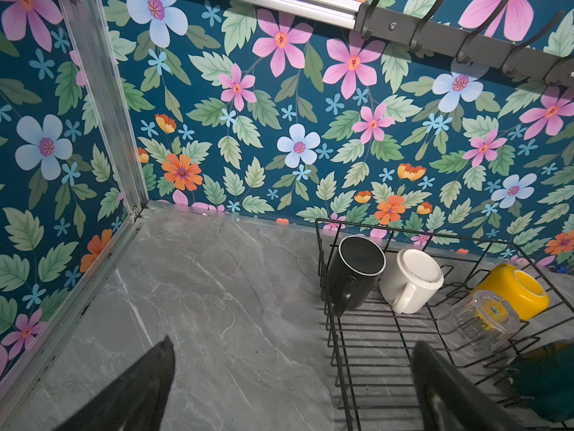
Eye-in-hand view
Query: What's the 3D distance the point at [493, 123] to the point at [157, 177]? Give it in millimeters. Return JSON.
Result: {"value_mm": 706}
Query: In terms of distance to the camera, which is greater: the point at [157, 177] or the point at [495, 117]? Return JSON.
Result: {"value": "point at [157, 177]"}
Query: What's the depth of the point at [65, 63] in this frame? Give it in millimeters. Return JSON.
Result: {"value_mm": 376}
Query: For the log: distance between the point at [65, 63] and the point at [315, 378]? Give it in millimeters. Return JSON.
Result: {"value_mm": 587}
